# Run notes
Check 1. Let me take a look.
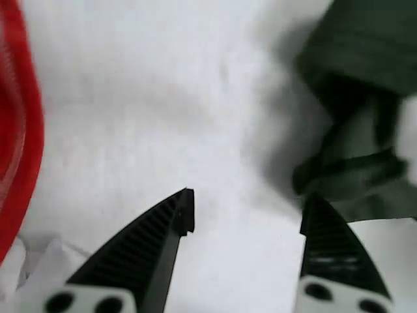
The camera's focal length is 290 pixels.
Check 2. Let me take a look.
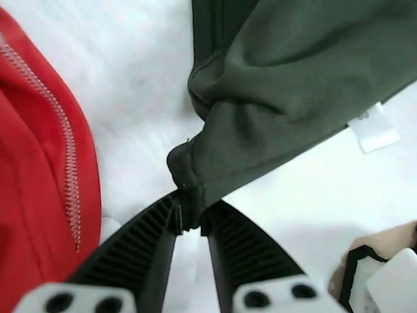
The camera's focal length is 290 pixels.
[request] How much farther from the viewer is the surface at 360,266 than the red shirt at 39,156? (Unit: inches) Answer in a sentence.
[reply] The camera's distance to the surface at 360,266 is greater than its distance to the red shirt at 39,156 by 3.2 inches.
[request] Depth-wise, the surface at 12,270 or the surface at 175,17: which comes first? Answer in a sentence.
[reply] Of the two, the surface at 12,270 and the surface at 175,17, the one nearest the camera is the surface at 12,270.
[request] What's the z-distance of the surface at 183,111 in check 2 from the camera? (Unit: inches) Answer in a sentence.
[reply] Along the camera's viewing axis, the surface at 183,111 in check 2 is 7.4 inches out.
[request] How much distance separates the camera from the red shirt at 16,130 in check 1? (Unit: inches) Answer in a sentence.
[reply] Relative to the camera, the red shirt at 16,130 in check 1 sits at a depth of 6.6 inches.
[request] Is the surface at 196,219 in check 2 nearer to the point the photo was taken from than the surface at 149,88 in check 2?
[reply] Yes.
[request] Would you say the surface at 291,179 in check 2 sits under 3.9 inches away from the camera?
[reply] No.
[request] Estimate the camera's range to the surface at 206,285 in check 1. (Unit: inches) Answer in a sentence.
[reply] Along the camera's viewing axis, the surface at 206,285 in check 1 is 8.6 inches out.
